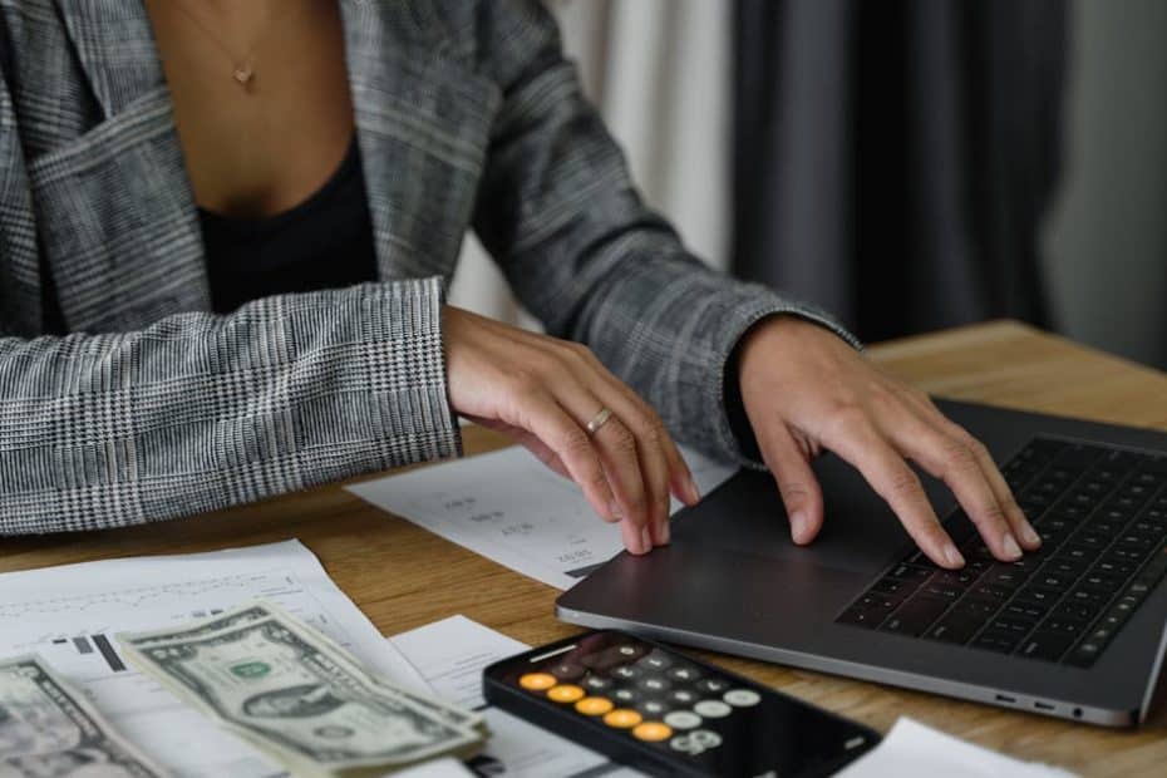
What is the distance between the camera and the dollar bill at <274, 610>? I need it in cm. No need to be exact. 101 centimeters
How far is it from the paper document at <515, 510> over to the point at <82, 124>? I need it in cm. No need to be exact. 31 centimeters
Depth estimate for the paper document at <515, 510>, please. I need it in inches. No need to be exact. 47 inches
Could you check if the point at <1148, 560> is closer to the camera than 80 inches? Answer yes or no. yes
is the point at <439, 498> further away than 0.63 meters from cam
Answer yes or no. yes
